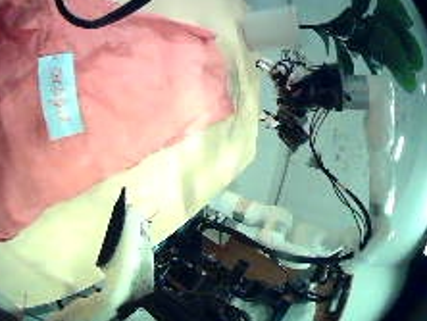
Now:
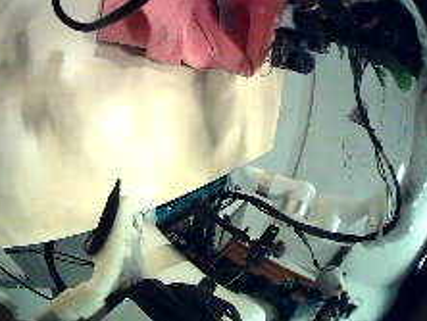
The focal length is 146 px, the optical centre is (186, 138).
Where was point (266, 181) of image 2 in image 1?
[242, 206]
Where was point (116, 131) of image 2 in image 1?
[70, 240]
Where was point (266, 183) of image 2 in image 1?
[242, 208]
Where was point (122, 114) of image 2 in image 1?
[67, 230]
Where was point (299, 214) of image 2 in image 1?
[272, 245]
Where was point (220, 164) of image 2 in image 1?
[186, 211]
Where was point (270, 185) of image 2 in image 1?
[246, 210]
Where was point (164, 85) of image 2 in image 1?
[92, 193]
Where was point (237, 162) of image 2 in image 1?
[209, 197]
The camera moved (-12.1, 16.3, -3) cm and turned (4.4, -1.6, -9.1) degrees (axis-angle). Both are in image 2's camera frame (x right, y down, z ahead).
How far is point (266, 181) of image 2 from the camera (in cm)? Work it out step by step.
Same point in image 1: (242, 206)
Lens distortion: too large to triangulate
Estimated depth ≈ 46.4 cm
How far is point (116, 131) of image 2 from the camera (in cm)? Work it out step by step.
Same point in image 1: (70, 240)
Lens distortion: too large to triangulate
Estimated depth ≈ 19.1 cm
